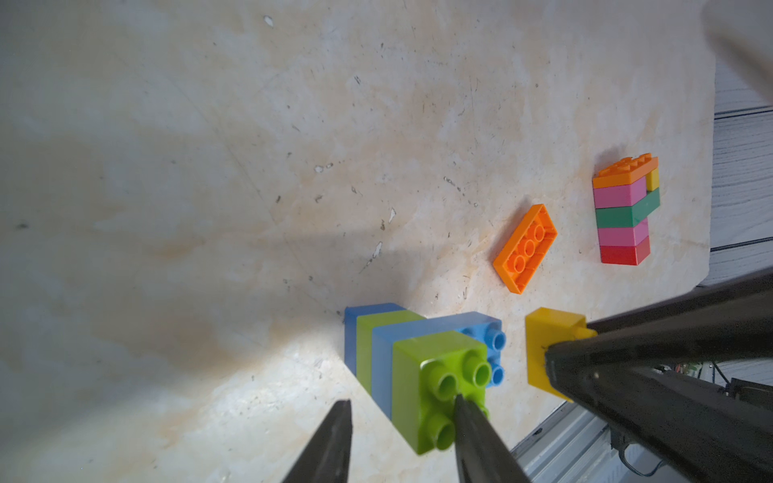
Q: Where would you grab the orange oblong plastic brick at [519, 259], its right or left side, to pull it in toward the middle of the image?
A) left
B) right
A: A
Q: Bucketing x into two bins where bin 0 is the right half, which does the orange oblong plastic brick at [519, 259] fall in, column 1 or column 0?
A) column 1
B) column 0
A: B
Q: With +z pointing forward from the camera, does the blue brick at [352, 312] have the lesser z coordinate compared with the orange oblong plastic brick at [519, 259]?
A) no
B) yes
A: B
